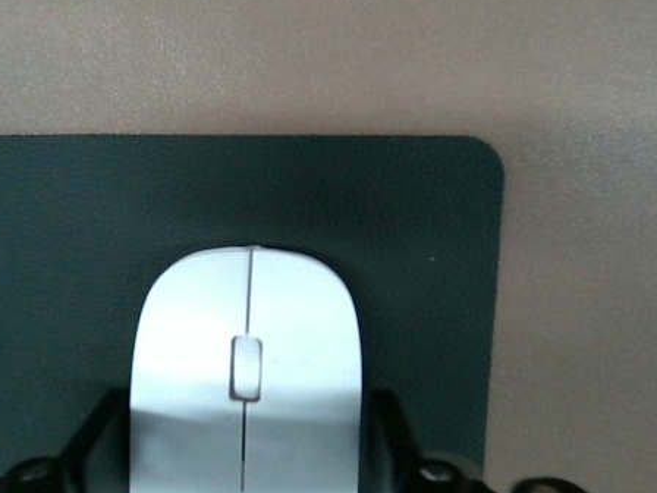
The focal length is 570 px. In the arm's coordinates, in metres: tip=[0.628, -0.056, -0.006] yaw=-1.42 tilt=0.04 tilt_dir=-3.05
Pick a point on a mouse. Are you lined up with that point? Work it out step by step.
Mouse: at (247, 386)
Going straight down, the gripper lands at: (250, 435)
Gap right in the image: about 0.002 m
Gap up in the image: about 0.024 m
Image right, in the arm's axes = (cos(yaw), sin(yaw)) = (cos(-1.42), sin(-1.42)) = (0.150, -0.989)
Image up, in the arm's axes = (-sin(yaw), cos(yaw)) = (0.989, 0.150)
Move = gap right * image right + gap up * image up = 0.002 * (0.150, -0.989) + 0.024 * (0.989, 0.150) = (0.024, 0.002) m
New position = tip + move = (0.628, -0.056) + (0.024, 0.002) = (0.652, -0.054) m
Distance to move = sqrt(0.024^2 + 0.002^2) = 0.024 m
Lined up (within 0.02 m)? 0.024 >= 0.02, so no
